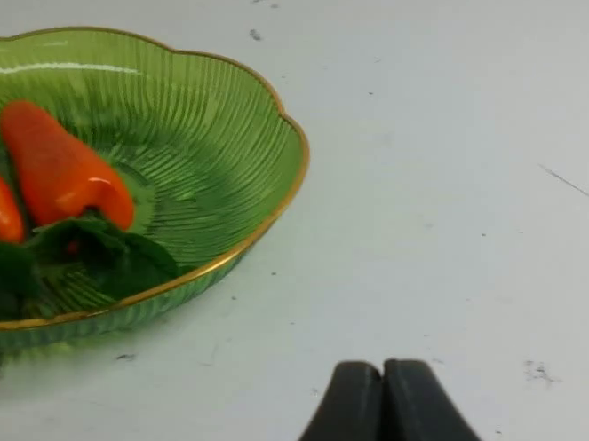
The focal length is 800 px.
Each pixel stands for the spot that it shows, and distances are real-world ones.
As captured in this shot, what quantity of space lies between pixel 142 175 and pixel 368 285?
0.14 meters

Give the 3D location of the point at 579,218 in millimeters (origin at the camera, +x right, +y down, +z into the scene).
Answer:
(151, -1, 416)

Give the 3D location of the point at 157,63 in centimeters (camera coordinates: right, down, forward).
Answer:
(-7.8, -9.0, 46.7)

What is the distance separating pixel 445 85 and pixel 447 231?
0.550 feet

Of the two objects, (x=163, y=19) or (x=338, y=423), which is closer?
(x=338, y=423)

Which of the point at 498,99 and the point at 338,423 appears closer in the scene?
the point at 338,423

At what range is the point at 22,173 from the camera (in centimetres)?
37.9

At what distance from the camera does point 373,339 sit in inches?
13.29

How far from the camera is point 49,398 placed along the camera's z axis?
12.11 inches

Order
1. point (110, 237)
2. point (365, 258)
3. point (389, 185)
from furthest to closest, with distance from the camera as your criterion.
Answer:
point (389, 185)
point (365, 258)
point (110, 237)

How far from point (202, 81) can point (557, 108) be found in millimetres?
231

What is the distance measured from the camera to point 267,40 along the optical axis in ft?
1.91

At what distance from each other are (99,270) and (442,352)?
0.15m

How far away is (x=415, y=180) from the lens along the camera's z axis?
440 mm

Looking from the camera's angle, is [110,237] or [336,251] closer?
[110,237]

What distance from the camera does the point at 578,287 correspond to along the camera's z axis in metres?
0.37

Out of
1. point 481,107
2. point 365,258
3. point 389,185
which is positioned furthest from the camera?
point 481,107

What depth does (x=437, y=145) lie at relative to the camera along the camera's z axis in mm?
472

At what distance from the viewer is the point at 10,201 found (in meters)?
0.35

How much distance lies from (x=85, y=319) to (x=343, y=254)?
138mm

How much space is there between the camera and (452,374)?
12.74 inches

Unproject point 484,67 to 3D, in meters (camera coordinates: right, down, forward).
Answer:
(0.135, -0.108, 0.562)

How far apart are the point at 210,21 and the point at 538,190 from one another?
290 millimetres
